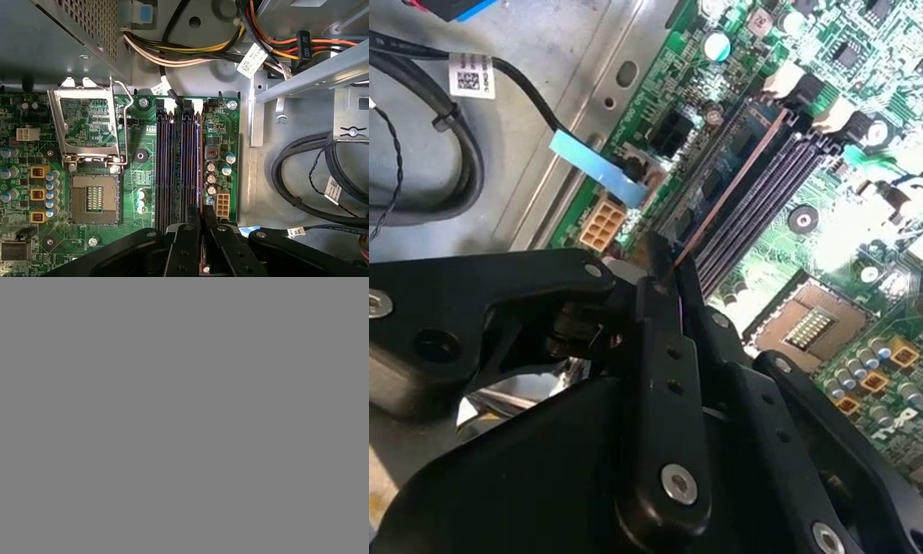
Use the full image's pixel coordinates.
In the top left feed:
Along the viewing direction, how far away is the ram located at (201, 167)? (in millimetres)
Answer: 177 mm
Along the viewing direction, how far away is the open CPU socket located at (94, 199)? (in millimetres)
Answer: 189 mm
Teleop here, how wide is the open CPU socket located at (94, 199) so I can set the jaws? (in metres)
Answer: 0.041 m
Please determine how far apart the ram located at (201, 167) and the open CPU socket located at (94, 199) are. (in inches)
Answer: 3.7 in
